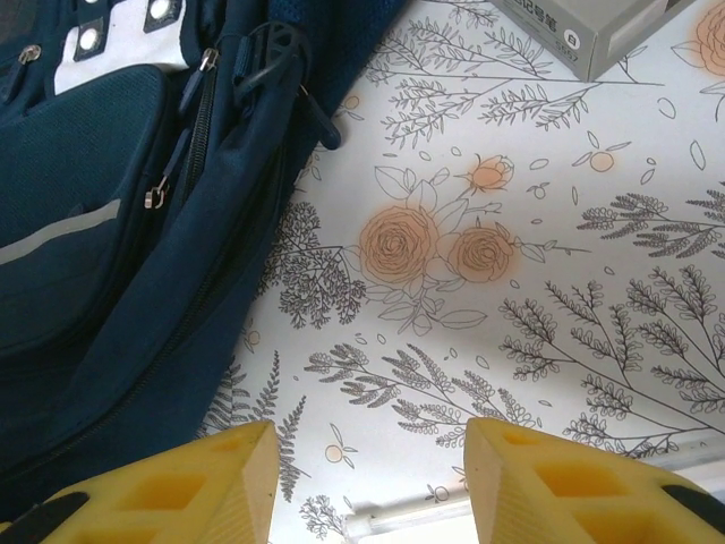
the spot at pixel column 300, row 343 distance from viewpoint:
8.9 inches
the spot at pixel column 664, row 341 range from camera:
6.6 inches
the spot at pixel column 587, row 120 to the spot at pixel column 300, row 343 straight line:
6.8 inches
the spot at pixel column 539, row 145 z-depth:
8.0 inches
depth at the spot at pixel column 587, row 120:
7.8 inches
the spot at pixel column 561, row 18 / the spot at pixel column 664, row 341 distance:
5.4 inches
